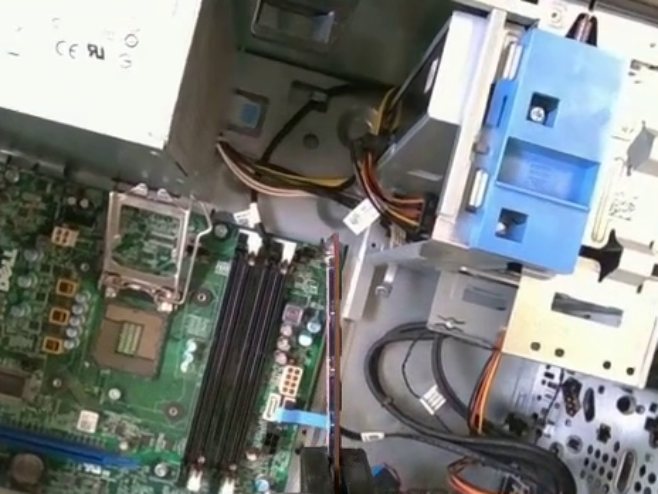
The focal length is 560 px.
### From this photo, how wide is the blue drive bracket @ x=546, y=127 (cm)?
4.5 centimeters

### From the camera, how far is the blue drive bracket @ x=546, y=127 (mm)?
202 millimeters

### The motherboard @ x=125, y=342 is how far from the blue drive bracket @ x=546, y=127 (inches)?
10.3 inches

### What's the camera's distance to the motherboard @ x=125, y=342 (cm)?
35.1 centimeters

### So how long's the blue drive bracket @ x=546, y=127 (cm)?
8.2 centimeters

